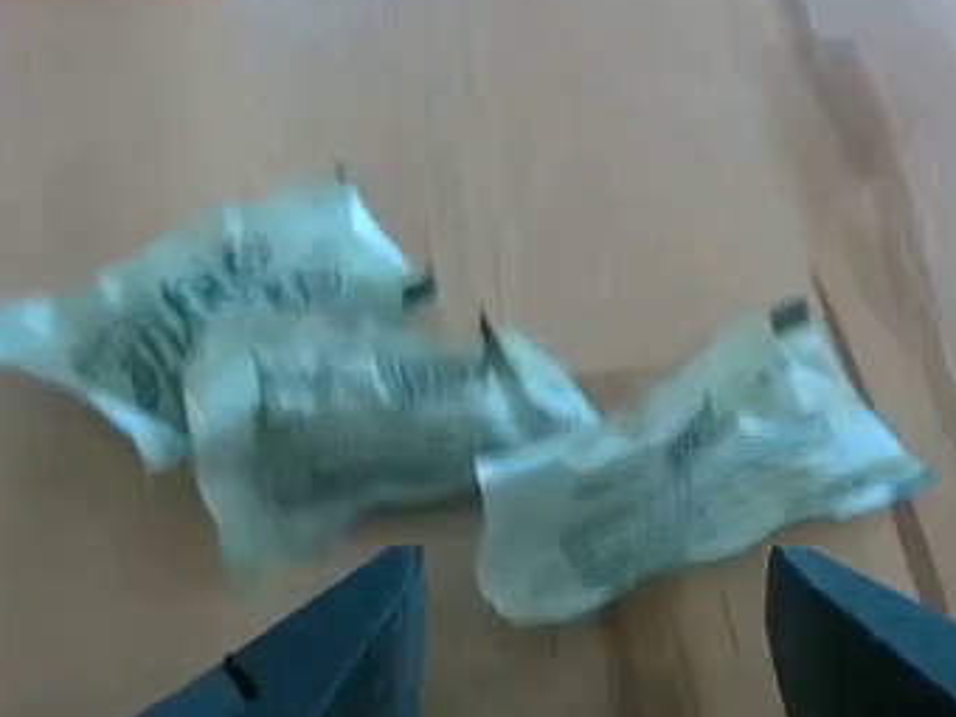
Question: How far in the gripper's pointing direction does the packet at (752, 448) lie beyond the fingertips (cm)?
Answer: Looks like 2.0 centimeters.

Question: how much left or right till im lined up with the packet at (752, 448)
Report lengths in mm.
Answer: My estimate is 19 millimeters right.

